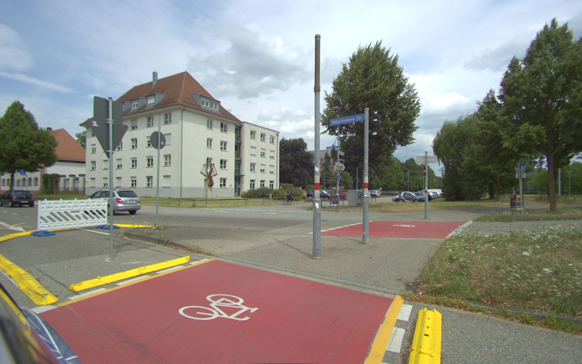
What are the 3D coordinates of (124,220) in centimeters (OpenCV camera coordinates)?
(-762, 182, 1422)

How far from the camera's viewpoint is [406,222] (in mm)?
14216

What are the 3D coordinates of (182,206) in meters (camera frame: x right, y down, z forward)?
(-8.80, 2.08, 25.53)

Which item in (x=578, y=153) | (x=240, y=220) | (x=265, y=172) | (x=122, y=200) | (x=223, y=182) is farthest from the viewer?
(x=265, y=172)

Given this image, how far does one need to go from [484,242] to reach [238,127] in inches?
1768

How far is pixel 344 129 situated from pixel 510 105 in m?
10.5

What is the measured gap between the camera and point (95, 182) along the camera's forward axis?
48.8 m

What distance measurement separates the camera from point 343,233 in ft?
34.1

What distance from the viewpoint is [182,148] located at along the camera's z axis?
39.1m

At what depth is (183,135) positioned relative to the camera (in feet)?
128

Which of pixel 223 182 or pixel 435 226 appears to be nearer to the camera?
pixel 435 226

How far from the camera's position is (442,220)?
15628 mm

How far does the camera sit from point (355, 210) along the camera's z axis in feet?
71.7

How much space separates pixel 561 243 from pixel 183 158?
3814 cm

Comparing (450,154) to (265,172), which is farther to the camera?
(265,172)

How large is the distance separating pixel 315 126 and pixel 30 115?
43195mm

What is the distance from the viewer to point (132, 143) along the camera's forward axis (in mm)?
44074

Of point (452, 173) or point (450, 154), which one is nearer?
point (450, 154)

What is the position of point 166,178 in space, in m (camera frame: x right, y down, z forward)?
(-15.76, -0.35, 39.79)

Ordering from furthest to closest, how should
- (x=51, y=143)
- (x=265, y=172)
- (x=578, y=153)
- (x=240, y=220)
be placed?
(x=265, y=172) → (x=51, y=143) → (x=578, y=153) → (x=240, y=220)

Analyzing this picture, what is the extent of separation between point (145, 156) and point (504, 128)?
40.6 m

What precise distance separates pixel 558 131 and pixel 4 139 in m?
51.3

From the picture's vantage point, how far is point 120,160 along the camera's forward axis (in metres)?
45.6
